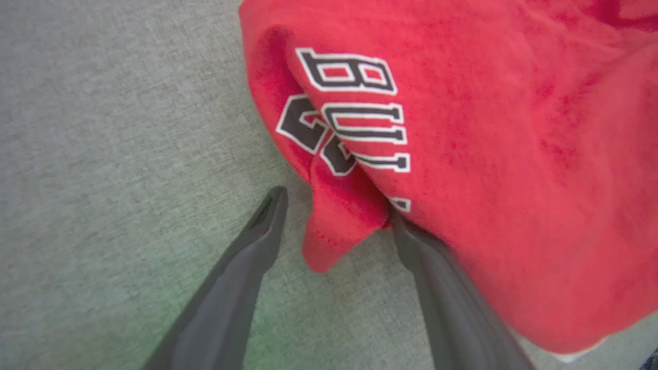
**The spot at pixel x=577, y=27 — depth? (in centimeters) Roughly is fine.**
14 cm.

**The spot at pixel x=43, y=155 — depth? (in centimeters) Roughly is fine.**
8 cm.

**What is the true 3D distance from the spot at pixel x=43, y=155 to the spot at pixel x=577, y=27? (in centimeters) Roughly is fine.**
27 cm.

